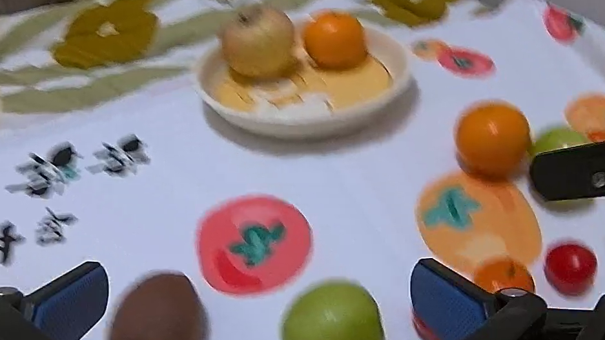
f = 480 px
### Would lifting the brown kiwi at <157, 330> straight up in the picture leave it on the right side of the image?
no

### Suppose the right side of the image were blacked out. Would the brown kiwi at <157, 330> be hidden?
no

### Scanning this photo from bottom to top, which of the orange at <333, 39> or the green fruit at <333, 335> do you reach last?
the orange

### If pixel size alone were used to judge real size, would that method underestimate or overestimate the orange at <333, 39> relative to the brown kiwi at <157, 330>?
underestimate

